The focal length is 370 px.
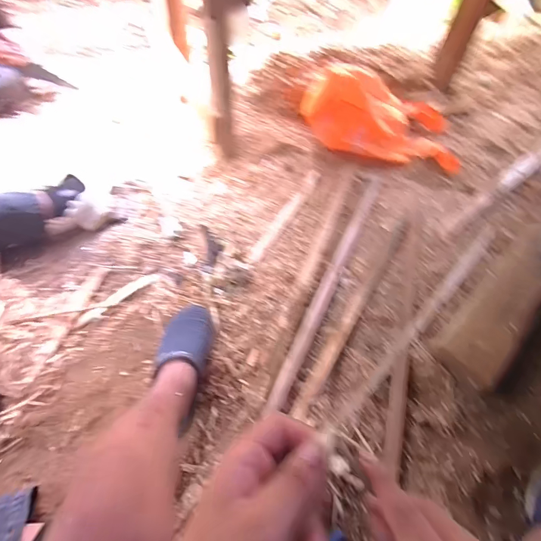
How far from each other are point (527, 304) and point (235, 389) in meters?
0.629

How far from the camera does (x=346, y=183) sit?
1.061 metres

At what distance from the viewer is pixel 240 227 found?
98.2 centimetres

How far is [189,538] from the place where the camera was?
19.0cm

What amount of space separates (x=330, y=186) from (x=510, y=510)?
83.8 centimetres

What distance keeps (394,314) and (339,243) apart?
0.227 metres

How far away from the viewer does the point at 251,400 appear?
0.706m

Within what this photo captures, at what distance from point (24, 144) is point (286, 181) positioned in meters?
1.264

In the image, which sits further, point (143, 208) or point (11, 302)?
point (143, 208)

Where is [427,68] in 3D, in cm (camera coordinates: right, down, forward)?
(58.3, -75.1, 135.8)

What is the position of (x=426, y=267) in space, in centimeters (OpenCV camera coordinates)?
(38.4, -0.8, 90.2)

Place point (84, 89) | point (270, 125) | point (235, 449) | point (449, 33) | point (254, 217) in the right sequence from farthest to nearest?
point (84, 89), point (449, 33), point (270, 125), point (254, 217), point (235, 449)

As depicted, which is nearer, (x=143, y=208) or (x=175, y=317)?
(x=175, y=317)

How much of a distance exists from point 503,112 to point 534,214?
0.542m

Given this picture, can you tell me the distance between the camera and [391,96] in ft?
3.937

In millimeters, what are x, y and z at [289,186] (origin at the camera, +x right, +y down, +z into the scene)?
(54, -242, 1058)

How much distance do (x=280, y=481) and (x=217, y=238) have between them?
0.790 metres

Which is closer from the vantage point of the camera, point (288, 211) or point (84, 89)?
point (288, 211)

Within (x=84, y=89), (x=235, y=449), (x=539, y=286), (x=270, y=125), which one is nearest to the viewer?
(x=235, y=449)

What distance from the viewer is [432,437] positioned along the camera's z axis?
2.279 ft

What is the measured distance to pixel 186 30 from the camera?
4.049 ft

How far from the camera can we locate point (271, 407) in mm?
698

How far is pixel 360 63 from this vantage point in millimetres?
1257
